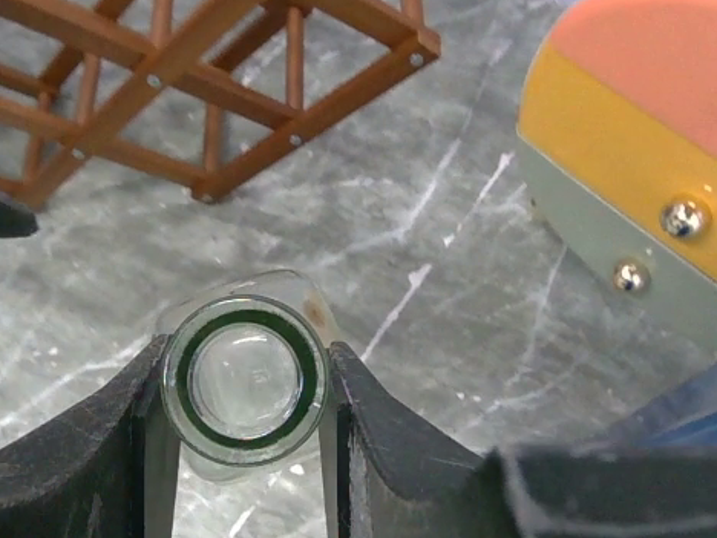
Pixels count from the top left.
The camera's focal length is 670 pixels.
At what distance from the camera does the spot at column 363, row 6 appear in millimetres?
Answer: 359 mm
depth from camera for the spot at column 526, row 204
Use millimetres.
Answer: 523 mm
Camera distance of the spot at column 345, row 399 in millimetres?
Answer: 107 mm
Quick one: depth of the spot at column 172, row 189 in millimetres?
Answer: 536 mm
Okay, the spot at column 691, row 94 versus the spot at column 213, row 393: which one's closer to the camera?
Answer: the spot at column 213, row 393
